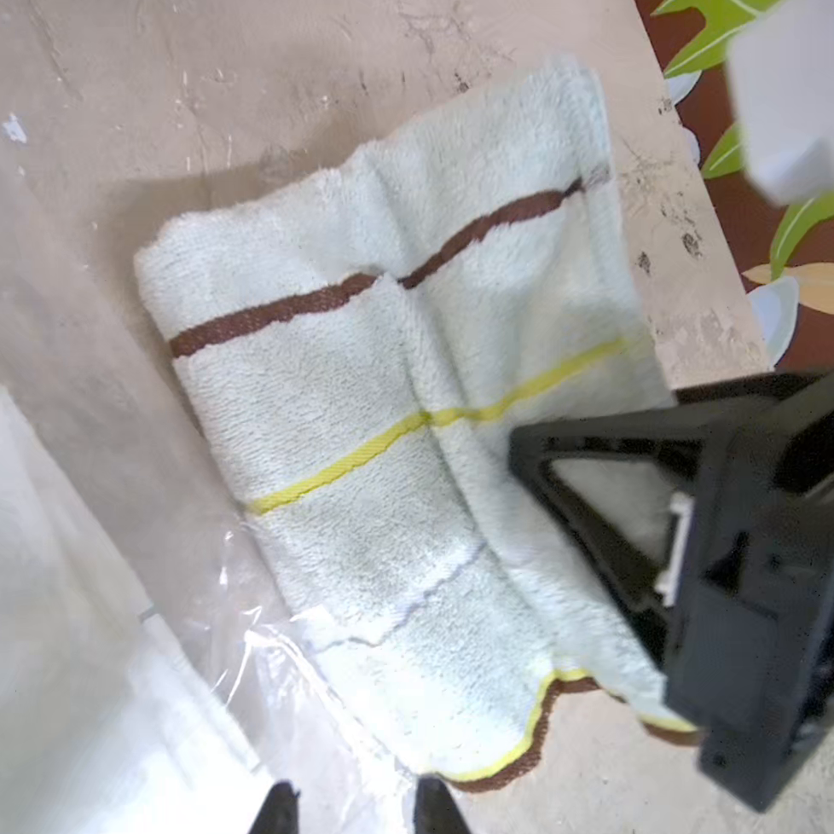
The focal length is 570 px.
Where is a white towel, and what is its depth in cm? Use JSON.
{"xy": [401, 308], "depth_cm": 19.3}
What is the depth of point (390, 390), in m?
0.190
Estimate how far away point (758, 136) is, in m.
0.105
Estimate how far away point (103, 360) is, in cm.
17.6
